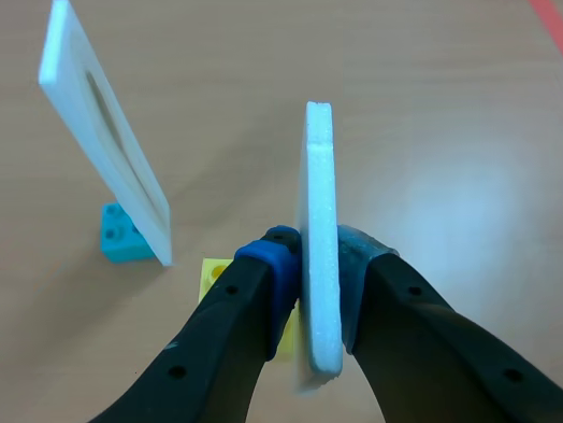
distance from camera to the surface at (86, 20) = 360 millimeters
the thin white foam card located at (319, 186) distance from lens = 100 millimeters
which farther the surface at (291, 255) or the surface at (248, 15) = the surface at (248, 15)
